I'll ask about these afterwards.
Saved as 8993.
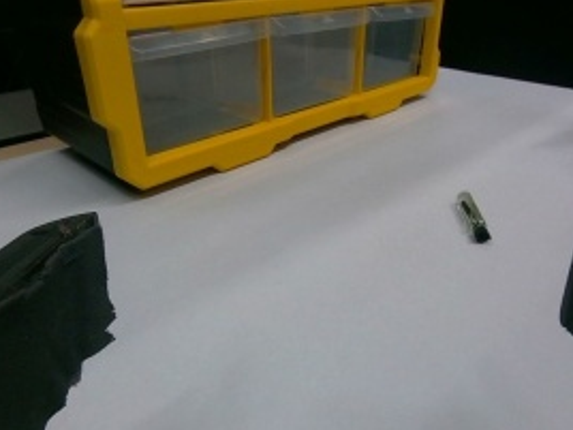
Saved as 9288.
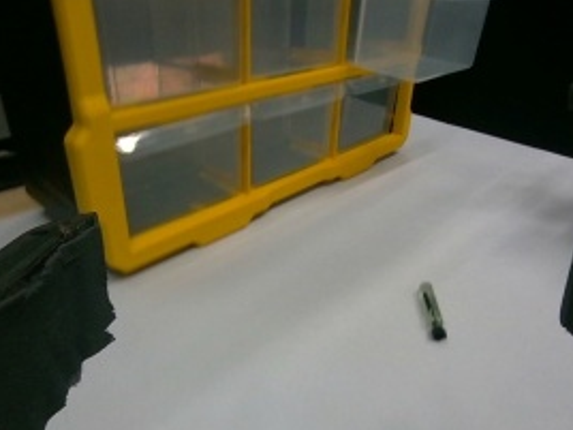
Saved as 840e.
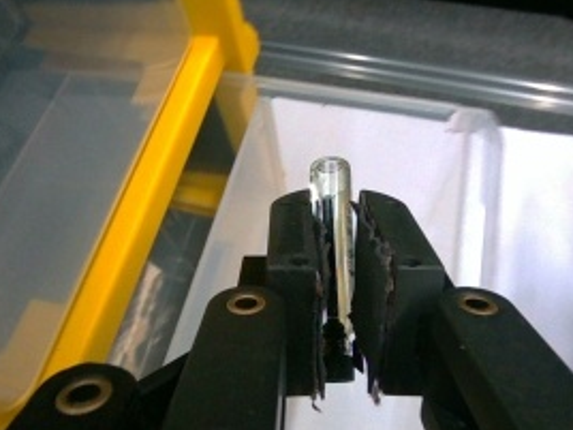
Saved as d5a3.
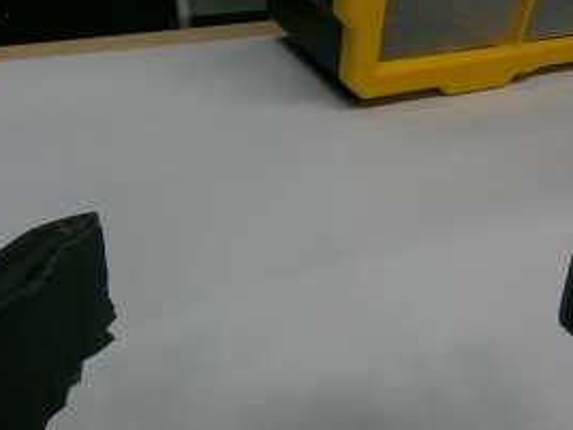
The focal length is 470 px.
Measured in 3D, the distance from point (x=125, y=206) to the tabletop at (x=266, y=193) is 2.6in.
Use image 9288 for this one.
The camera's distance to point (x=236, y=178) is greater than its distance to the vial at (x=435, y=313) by 3.5in.
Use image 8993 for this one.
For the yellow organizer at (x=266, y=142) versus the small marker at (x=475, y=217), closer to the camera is the small marker.
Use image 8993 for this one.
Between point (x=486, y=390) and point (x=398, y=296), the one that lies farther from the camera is point (x=398, y=296).
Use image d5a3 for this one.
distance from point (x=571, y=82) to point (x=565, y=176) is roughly 5.4in
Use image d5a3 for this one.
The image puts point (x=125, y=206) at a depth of 8.6in.
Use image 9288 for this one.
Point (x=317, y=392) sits 10.1in from the camera.
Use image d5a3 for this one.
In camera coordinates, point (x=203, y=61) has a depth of 13.8in.
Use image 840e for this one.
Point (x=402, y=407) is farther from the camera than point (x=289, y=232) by 7.9in.
